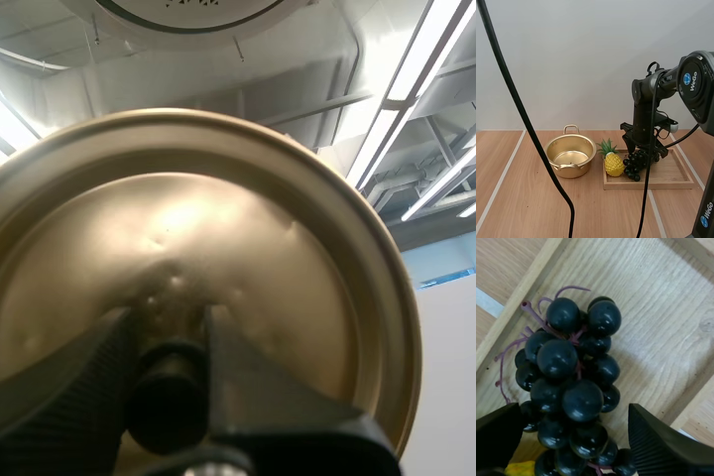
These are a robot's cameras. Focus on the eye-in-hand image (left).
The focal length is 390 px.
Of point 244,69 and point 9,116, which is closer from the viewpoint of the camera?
point 9,116

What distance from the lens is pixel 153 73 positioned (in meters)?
2.085

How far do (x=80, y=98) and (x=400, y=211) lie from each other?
4.173m

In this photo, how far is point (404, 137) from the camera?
3.675 meters

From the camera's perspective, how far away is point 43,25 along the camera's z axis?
5.823 feet

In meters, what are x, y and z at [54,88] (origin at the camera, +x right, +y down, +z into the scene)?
(-1.009, -0.820, 2.047)

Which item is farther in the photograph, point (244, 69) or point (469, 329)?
point (244, 69)

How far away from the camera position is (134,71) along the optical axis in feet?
6.753

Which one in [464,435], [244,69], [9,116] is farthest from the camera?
[244,69]

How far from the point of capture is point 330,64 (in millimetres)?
2228

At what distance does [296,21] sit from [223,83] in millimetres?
505

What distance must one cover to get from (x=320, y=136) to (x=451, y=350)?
2.488 meters

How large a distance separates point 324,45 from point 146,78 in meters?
0.988

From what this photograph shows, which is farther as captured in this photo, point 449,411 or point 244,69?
point 244,69

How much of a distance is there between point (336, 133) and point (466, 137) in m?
1.448

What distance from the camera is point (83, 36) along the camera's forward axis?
73.02 inches

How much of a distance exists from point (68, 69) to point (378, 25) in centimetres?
166.0

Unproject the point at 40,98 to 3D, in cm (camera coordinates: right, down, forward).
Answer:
(-110.4, -77.9, 207.7)

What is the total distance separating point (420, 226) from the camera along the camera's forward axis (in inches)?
198.44

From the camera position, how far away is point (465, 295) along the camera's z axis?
0.538m

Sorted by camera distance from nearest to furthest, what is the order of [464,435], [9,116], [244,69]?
1. [464,435]
2. [9,116]
3. [244,69]

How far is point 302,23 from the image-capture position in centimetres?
197.7

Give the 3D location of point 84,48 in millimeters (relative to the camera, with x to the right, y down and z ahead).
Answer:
(-783, -972, 1914)
